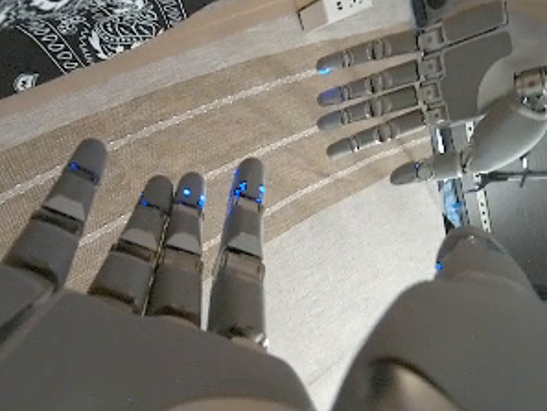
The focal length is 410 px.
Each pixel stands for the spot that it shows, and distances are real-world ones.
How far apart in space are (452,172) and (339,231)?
581 millimetres

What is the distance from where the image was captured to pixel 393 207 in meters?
1.086

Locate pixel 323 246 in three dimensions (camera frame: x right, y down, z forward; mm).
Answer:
(106, 86, 936)

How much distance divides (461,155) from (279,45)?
21.97 inches

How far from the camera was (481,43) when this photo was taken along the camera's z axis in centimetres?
36.1

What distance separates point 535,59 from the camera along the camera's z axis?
35.4cm

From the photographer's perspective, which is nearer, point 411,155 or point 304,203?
point 304,203

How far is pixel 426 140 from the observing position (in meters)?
1.166

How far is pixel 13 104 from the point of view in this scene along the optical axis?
1.658 feet

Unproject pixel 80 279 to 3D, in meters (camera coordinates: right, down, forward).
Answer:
(-0.309, 0.109, 0.618)

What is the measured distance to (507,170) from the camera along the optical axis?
2.234 metres

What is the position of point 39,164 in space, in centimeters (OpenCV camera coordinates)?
(-35.5, -5.6, 58.5)

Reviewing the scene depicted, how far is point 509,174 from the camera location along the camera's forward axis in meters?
2.219

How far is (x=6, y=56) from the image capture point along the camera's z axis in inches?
10.19

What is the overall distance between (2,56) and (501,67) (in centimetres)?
38.0

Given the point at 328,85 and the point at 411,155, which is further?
the point at 411,155

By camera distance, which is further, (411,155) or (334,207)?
(411,155)

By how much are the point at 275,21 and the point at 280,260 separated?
1.488ft

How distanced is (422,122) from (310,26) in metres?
0.569

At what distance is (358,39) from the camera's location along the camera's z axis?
0.994m

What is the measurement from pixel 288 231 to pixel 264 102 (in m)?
0.250
